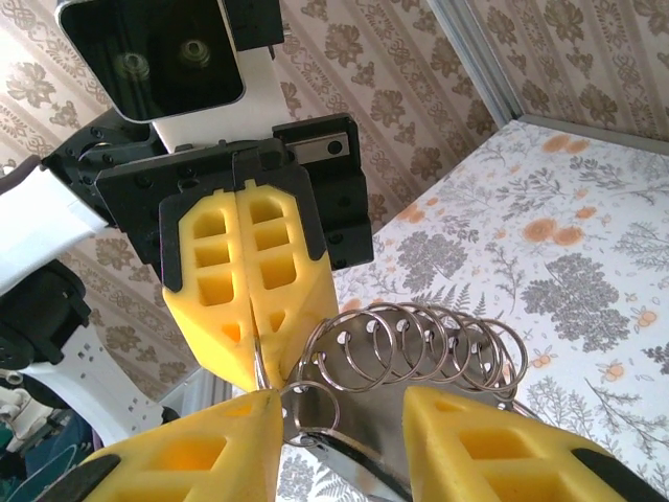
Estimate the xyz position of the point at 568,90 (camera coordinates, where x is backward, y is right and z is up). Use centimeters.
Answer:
(-61.6, 35.1, 24.4)

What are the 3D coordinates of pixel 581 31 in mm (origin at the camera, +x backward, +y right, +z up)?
(-510, 309, 276)

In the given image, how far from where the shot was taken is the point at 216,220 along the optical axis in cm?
13.5

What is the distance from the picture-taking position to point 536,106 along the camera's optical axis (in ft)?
2.382

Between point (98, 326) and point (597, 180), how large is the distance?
90.7 centimetres

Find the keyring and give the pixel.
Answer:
[418, 339]

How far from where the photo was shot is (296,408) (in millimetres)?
125

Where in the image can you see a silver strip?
[350,464]

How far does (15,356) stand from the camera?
37.1 cm

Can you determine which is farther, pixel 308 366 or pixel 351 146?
pixel 351 146

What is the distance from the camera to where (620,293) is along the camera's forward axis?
396 millimetres

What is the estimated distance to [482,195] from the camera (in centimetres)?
64.9

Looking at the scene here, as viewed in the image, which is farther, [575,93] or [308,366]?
[575,93]

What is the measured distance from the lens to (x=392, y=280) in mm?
652

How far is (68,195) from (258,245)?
202 millimetres

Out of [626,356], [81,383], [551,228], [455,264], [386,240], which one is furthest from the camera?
[386,240]

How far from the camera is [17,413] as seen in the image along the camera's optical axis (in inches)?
49.71

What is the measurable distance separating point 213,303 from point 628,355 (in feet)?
1.245

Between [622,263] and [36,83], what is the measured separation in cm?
84.2
